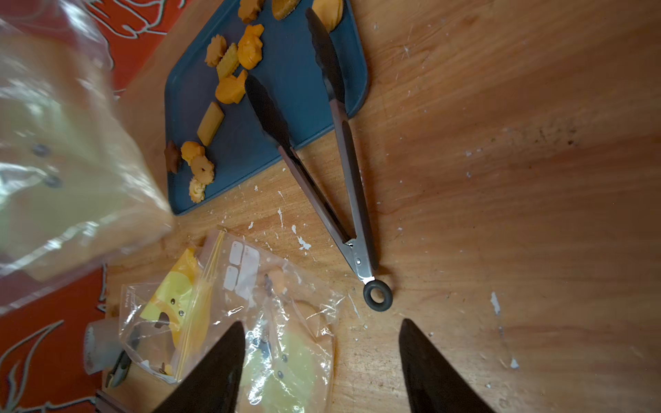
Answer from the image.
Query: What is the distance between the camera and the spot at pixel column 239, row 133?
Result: about 319 millimeters
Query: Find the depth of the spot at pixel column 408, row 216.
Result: about 188 millimeters
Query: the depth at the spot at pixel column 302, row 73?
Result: about 262 millimeters
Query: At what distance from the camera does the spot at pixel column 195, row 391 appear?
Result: about 62 millimeters
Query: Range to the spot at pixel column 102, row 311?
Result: about 597 millimeters
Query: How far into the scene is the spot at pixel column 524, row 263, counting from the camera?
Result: about 146 millimeters
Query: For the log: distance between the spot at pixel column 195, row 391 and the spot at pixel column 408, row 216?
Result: about 167 millimeters
